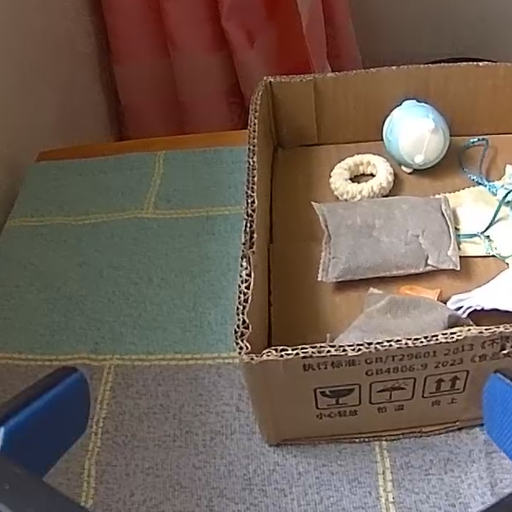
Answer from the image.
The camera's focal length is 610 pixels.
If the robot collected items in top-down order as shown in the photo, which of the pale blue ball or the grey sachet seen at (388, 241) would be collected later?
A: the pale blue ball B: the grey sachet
B

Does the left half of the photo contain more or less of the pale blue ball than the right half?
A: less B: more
A

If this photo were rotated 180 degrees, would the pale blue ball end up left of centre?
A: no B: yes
B

